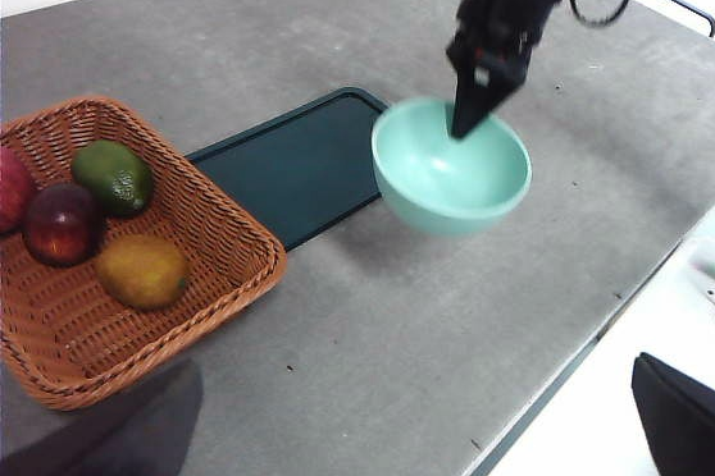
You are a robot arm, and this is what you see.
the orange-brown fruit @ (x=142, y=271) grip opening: 67 millimetres
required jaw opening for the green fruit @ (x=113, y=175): 48 millimetres
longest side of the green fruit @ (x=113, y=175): 73 millimetres
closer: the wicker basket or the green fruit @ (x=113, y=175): The wicker basket
